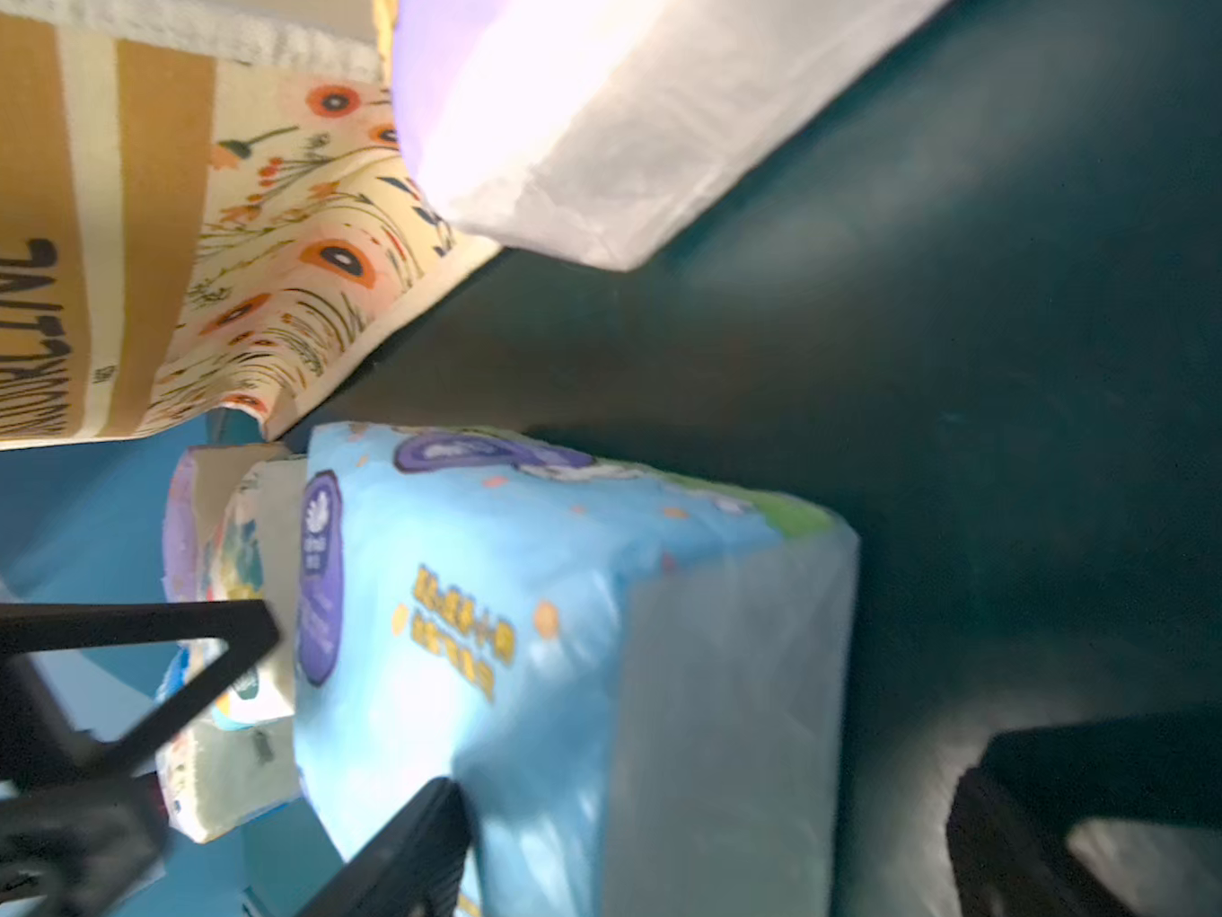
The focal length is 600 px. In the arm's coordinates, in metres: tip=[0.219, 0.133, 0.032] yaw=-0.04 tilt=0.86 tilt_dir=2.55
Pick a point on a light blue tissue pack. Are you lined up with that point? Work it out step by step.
Light blue tissue pack: pixel (576, 628)
Where the gripper would land if lowered straight down: (721, 836)
Offset right in the picture ≈ 0.000 m
Offset up in the picture ≈ 0.036 m
Picture right, in the arm's axes = (cos(yaw), sin(yaw)) = (cos(-0.04), sin(-0.04)) = (0.999, -0.040)
Picture up, in the arm's axes = (-sin(yaw), cos(yaw)) = (0.040, 0.999)
Move = offset right * picture right + offset up * picture up = 0.000 * (0.999, -0.040) + 0.036 * (0.040, 0.999) = (0.001, 0.036) m
New position = tip + move = (0.219, 0.133) + (0.001, 0.036) = (0.220, 0.169) m
Length of the move = sqrt(0.001^2 + 0.036^2) = 0.036 m
Lined up (within 0.02 m)? 0.036 >= 0.02, so no
